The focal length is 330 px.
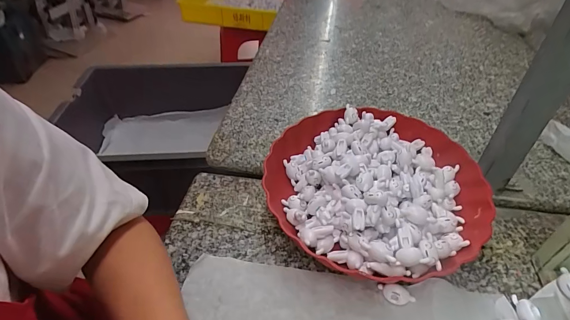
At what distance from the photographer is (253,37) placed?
183.9 centimetres

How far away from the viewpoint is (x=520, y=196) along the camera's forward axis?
1.376 feet

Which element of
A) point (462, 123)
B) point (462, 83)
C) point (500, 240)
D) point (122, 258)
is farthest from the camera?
point (462, 83)

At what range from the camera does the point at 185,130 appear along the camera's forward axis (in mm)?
995

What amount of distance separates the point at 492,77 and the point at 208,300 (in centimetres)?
63.9

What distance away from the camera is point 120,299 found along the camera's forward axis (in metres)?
0.256

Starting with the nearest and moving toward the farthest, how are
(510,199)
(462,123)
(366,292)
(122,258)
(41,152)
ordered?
(41,152)
(122,258)
(366,292)
(510,199)
(462,123)

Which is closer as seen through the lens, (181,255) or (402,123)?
(181,255)

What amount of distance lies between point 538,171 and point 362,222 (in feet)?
0.965

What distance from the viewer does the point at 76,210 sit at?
0.262m

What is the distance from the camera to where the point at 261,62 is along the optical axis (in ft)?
2.300

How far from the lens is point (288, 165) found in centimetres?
42.1

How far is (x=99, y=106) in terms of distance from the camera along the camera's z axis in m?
0.938

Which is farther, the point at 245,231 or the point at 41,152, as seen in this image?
the point at 245,231

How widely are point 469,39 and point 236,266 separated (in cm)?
75.6

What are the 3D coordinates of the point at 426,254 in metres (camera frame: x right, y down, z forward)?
(0.130, 0.087, 0.305)

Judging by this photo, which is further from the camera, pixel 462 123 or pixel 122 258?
pixel 462 123

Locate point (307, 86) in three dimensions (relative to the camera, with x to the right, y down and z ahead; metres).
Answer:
(0.042, -0.137, 0.619)

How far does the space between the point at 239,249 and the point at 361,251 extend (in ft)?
0.426

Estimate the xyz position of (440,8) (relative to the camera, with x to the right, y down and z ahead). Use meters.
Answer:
(0.425, -0.414, 0.907)

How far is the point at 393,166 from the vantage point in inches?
16.21

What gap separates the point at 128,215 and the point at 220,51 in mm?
2224

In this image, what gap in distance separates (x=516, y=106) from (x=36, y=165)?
1.420 ft
